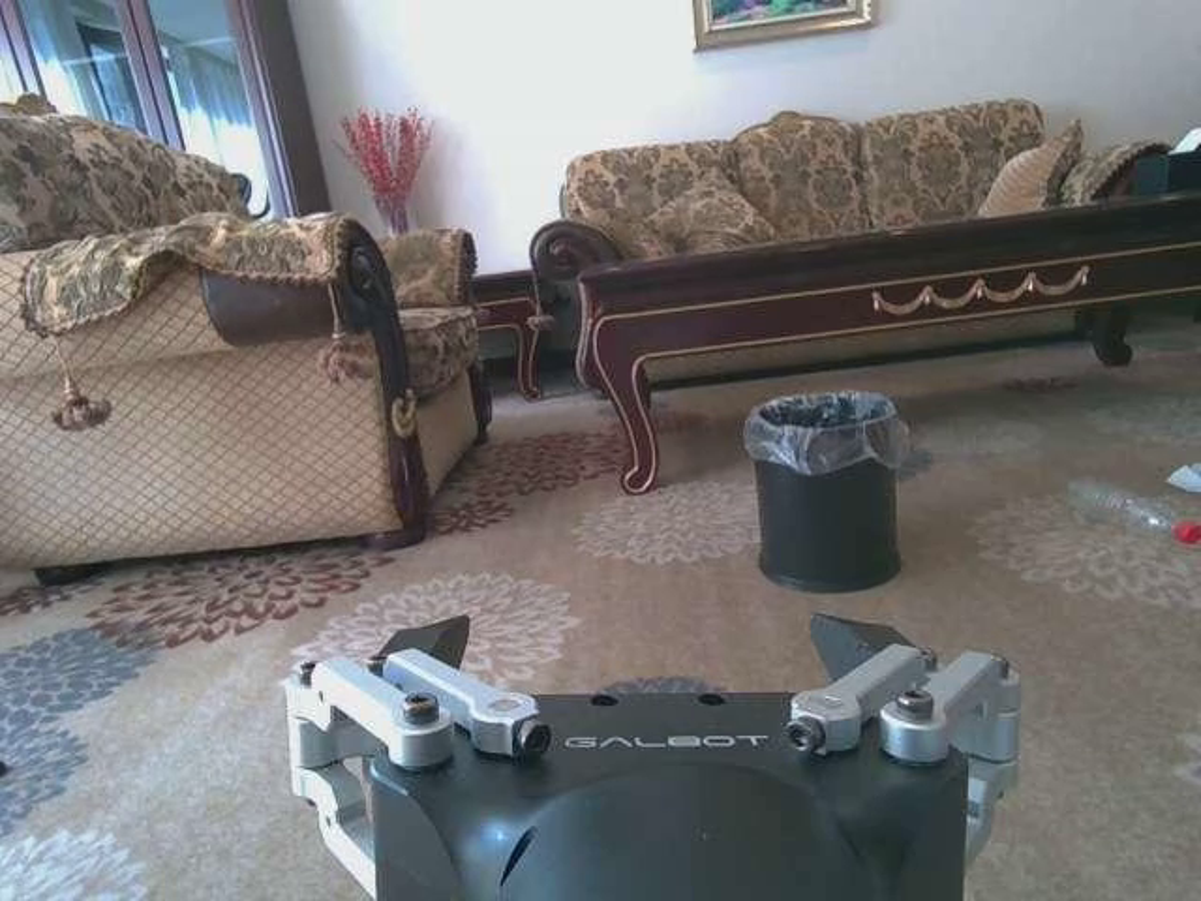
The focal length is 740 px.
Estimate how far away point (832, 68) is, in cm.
334.4
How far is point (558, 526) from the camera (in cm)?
158.2
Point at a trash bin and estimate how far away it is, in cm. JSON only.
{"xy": [828, 451], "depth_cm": 106.0}
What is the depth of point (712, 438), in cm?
209.9
